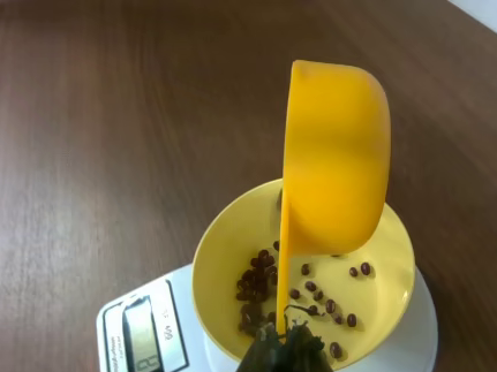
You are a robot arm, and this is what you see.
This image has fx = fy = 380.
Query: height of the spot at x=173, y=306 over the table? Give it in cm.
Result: Around 2.2 centimetres
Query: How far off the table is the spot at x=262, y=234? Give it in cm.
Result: Around 5.6 centimetres
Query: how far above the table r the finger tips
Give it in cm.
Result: Around 16.9 centimetres
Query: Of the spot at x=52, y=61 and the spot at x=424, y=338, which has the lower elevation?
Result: The spot at x=52, y=61
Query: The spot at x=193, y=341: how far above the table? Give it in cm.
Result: Around 2.4 centimetres
